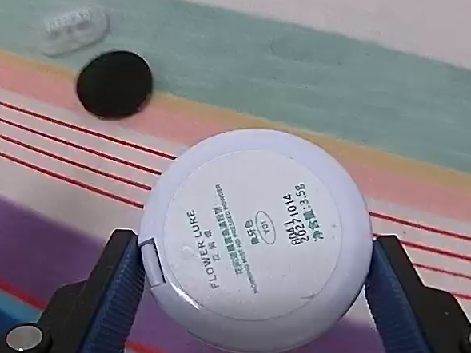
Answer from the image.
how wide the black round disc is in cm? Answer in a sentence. A grasp on the black round disc requires a jaw opening of about 5.5 cm.
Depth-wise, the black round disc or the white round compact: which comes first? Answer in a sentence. For the black round disc versus the white round compact, closer to the camera is the white round compact.
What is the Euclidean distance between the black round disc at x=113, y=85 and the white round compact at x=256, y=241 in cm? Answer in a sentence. The Euclidean distance from the black round disc to the white round compact measures 24.7 cm.
